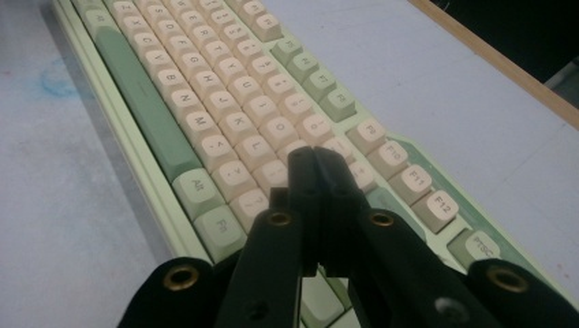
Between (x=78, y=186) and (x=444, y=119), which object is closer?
(x=78, y=186)

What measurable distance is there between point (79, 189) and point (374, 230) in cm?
15.7

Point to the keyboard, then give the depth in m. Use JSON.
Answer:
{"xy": [226, 103], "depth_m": 0.173}

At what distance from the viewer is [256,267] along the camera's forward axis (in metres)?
0.057

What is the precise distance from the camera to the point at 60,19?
20.0cm

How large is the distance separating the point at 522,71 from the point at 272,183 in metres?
0.430

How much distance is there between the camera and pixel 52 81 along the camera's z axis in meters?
0.191

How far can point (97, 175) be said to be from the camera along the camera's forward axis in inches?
6.37

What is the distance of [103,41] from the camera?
181 millimetres

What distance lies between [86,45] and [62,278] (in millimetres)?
140

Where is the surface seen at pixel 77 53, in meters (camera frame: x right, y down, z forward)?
(-0.135, -0.070, 0.188)

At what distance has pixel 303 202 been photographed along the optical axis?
0.079 m

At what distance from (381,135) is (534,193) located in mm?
162

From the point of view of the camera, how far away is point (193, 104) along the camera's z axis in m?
0.167

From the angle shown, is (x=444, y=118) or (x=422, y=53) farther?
(x=422, y=53)

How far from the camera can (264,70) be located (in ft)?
0.626

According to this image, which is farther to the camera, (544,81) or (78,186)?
(544,81)

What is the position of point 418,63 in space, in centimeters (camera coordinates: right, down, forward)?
(13.5, -10.5, 30.9)
